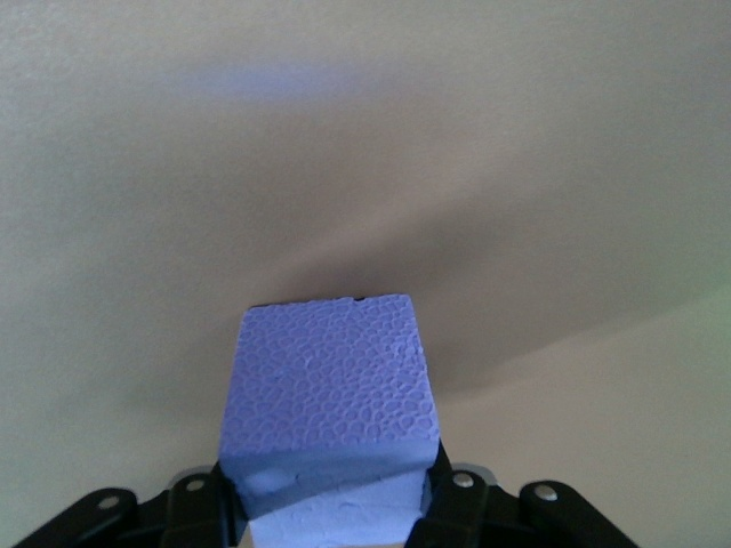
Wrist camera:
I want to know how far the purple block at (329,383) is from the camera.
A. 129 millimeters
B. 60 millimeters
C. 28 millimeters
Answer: A
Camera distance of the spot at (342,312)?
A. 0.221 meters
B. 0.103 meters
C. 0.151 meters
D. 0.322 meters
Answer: C
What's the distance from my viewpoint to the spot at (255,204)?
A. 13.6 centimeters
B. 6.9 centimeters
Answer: A
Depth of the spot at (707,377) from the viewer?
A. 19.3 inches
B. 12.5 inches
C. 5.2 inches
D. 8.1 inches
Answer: D
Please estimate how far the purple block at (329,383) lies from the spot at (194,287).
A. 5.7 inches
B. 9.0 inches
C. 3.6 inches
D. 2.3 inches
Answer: D
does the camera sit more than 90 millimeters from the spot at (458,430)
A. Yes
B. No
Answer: A
